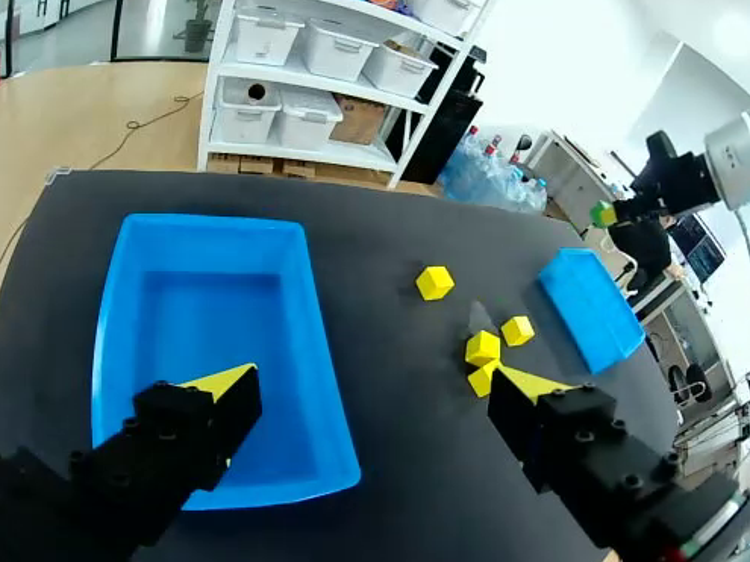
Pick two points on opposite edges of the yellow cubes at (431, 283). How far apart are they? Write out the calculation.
Physical span ≈ 4.6 cm
Edge pixels: (418, 290), (451, 274)
Span in the image = √((451 - 418)² + (290 - 274)²) = 37 px
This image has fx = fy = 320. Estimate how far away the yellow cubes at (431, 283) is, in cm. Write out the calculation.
Distance = focal length × physical span / span in the image = 320 × 4.6 / 37 = 39.8 cm
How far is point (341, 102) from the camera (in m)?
1.568
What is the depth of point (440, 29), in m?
1.237
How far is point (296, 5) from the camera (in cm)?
130.0
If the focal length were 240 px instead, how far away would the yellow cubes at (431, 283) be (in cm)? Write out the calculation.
Distance = focal length × physical span / span in the image = 240 × 4.6 / 37 = 29.8 cm
